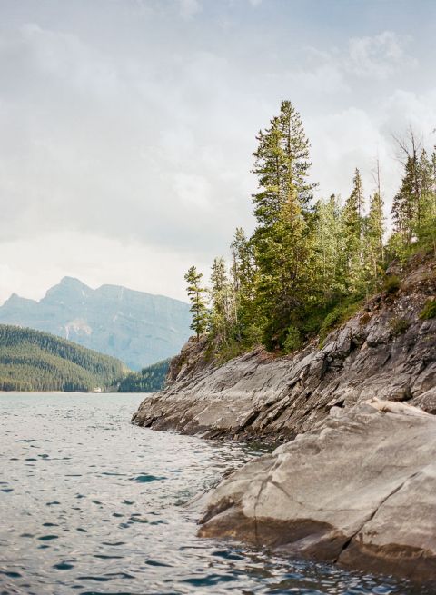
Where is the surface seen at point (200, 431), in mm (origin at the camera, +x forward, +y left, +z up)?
(36031, 1338, -10083)

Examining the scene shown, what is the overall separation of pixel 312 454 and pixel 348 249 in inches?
1826

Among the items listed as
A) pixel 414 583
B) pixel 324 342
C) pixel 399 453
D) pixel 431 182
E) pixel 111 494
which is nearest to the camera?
pixel 414 583

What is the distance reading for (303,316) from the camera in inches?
1661

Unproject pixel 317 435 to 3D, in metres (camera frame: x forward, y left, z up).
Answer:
(12.65, -2.64, -3.66)

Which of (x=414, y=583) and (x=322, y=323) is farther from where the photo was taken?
(x=322, y=323)

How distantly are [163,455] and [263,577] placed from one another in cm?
1755

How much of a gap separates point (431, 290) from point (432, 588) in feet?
76.4

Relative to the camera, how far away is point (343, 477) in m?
11.1

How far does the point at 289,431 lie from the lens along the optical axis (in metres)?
29.0

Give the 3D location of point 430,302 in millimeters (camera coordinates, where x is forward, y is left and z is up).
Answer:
(27297, -12134, -312)

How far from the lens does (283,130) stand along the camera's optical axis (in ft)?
169

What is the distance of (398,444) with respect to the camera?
11.2 meters

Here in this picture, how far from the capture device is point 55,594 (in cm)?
812

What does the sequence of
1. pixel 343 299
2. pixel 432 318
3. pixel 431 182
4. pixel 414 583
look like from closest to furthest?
pixel 414 583
pixel 432 318
pixel 343 299
pixel 431 182

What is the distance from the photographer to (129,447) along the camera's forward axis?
29.5m

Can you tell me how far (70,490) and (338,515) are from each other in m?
10.3

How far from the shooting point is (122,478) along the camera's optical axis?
62.9 feet

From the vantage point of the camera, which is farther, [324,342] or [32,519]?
[324,342]

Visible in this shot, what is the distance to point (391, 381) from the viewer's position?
1006 inches

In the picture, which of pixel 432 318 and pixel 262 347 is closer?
pixel 432 318

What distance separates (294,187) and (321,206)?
9618 millimetres

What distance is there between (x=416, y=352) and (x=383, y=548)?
18666mm
